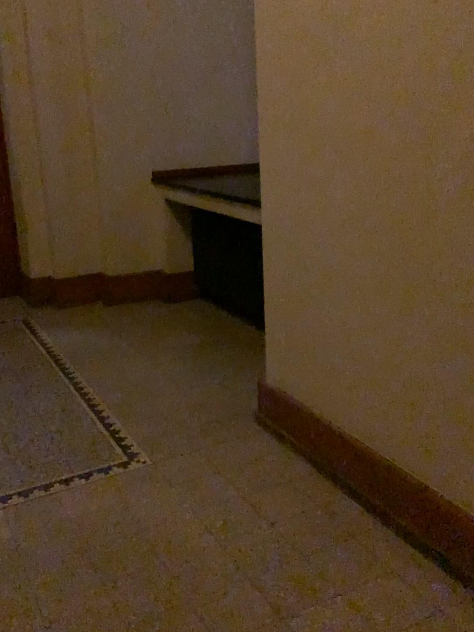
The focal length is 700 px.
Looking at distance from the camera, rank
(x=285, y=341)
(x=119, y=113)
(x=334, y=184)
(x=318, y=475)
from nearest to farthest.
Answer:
(x=334, y=184), (x=318, y=475), (x=285, y=341), (x=119, y=113)

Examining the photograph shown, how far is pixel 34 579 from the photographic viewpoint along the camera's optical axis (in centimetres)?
221

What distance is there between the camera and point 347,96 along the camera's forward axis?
7.35ft

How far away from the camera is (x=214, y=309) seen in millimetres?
4771

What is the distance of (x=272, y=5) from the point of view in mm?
2527

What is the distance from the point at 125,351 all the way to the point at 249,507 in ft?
5.89

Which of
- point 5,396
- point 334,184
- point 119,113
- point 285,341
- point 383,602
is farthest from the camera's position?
point 119,113

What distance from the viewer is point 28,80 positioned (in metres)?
4.63

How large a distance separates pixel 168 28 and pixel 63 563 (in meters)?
3.72

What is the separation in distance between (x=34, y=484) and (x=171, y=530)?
65cm

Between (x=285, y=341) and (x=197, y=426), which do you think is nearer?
(x=285, y=341)

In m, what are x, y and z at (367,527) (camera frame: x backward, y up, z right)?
(-2.40, -0.71, 0.44)

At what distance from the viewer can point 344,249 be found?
7.94 feet

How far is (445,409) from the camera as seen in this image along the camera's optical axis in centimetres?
212

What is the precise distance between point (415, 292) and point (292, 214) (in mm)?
723

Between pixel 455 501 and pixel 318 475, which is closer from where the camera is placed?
pixel 455 501

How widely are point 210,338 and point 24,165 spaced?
6.12 feet

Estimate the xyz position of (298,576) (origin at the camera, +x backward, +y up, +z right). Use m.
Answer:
(-2.18, -0.79, 0.19)

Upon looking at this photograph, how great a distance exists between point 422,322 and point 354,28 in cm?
94

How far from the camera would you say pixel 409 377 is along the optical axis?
88.1 inches

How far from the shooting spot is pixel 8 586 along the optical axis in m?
2.18

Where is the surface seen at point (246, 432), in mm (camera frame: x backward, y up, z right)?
(-3114, -514, 42)
